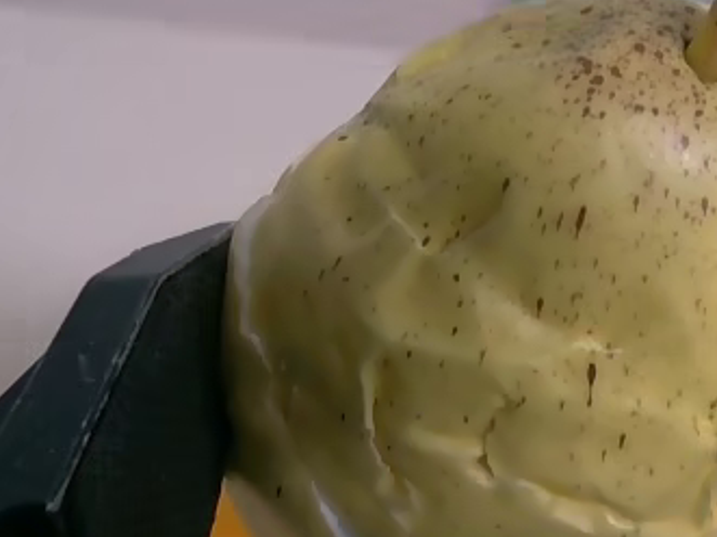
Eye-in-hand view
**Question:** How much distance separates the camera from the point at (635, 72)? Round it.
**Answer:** Close to 7 centimetres.

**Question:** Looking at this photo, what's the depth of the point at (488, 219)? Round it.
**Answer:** Its depth is about 7 centimetres.

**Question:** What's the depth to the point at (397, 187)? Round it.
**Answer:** Looks like 7 centimetres.

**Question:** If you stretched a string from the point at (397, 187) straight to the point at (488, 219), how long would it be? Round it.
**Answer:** Roughly 1 centimetre in a straight line.

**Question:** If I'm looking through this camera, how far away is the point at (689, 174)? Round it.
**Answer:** Somewhere near 7 centimetres.

